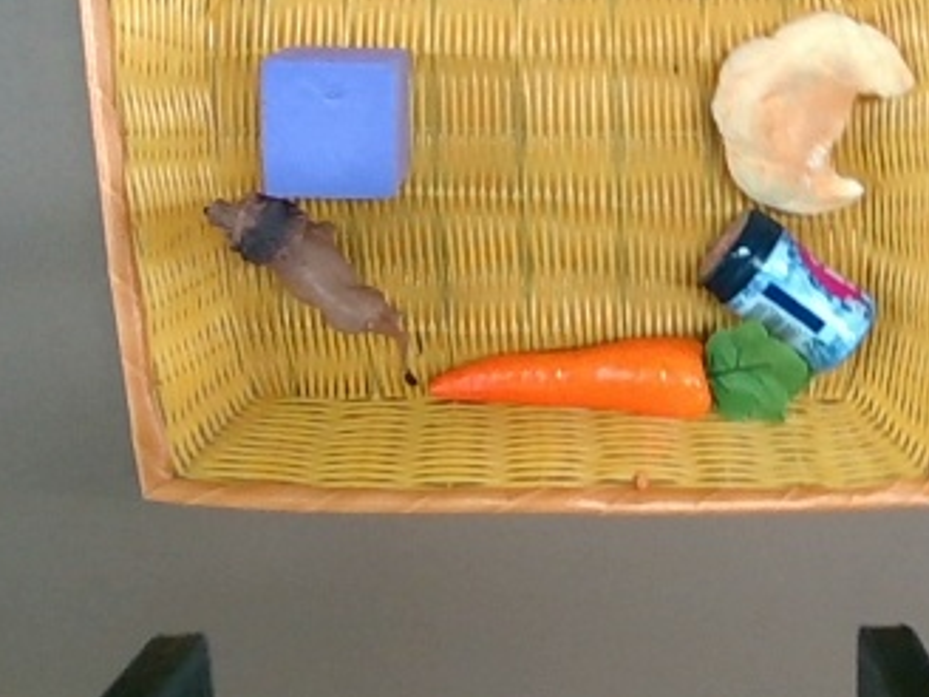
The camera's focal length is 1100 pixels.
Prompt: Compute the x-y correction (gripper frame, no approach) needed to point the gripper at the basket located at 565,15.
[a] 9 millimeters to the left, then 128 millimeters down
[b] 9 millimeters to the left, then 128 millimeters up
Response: [b]

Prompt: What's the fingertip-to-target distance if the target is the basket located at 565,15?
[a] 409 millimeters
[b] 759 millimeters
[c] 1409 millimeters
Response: [a]

